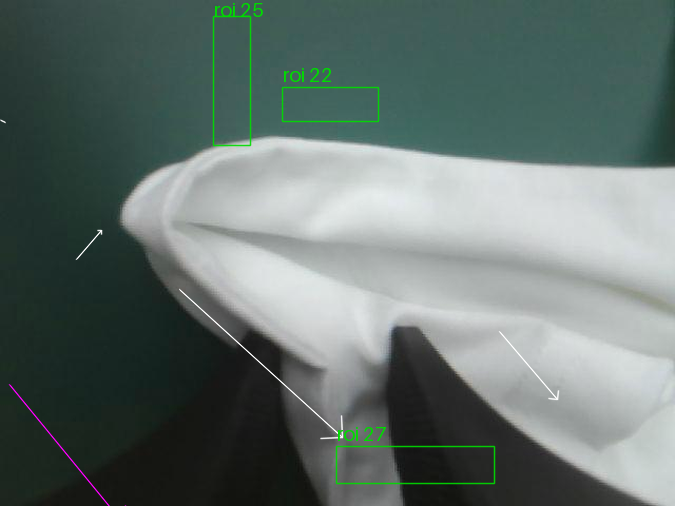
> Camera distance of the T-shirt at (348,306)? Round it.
about 11 cm
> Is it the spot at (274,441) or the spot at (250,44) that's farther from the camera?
the spot at (250,44)
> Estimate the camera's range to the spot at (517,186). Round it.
about 12 cm
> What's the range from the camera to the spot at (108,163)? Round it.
about 12 cm
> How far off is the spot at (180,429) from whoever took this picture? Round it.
about 8 cm
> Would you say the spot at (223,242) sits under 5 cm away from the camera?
no
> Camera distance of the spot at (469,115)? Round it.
about 13 cm
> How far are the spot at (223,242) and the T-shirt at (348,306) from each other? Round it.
about 3 cm
